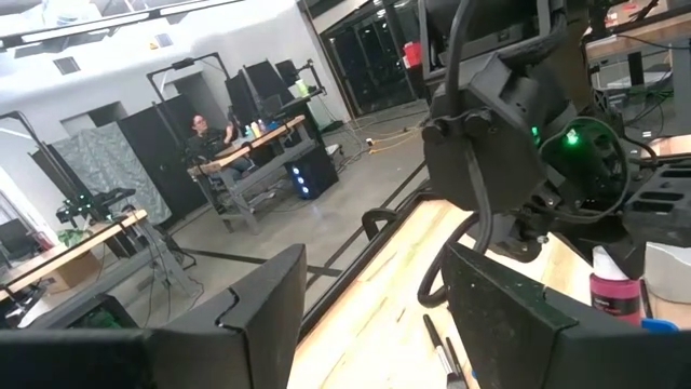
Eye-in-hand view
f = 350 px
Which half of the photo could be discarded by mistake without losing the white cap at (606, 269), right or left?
Left
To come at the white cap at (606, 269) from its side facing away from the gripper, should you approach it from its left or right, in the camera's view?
Right
